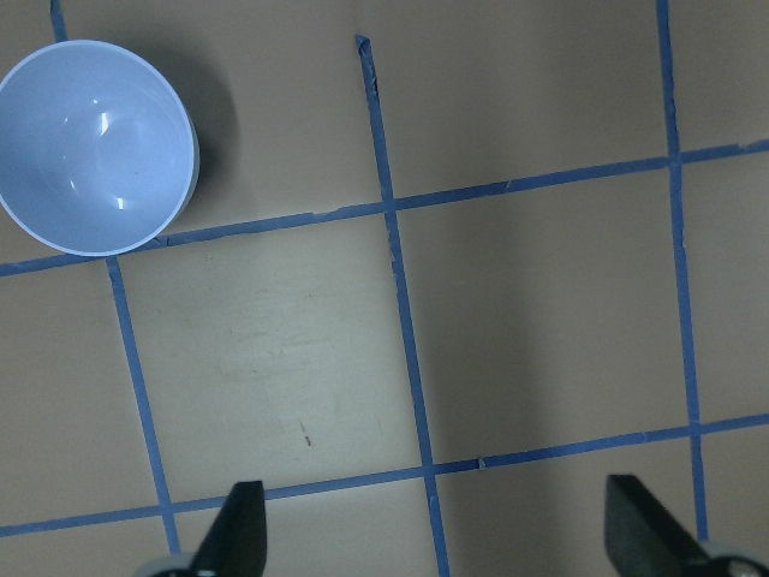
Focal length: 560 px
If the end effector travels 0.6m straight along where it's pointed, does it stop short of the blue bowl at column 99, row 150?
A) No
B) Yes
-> A)
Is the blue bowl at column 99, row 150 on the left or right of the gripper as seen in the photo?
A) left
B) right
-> A)
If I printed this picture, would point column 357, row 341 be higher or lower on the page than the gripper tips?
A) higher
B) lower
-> A)
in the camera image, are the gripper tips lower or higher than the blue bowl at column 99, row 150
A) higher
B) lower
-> B)
